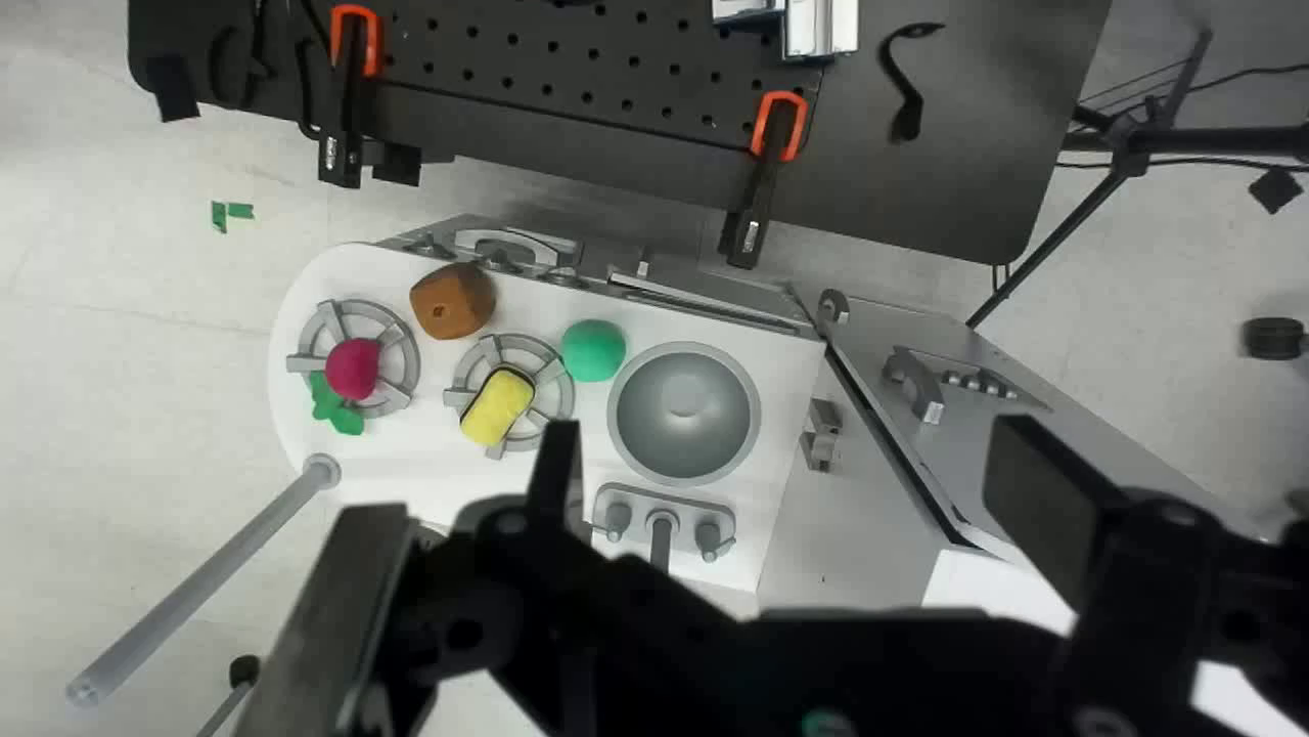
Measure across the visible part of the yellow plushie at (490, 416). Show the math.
True size ≈ 8.6 cm
Edge pixels: (473, 441), (521, 374)
Size in the image = sqrt((521 - 473)^2 + (441 - 374)^2) = 82 px
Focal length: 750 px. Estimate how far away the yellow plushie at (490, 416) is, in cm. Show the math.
Depth = focal length * true size / size in the image = 750 * 8.6 / 82 = 78.7 cm
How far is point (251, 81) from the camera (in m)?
0.493
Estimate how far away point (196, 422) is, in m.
1.355
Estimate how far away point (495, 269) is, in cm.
78.9
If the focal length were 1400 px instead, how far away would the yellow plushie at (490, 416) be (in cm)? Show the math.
Depth = focal length * true size / size in the image = 1400 * 8.6 / 82 = 146.8 cm
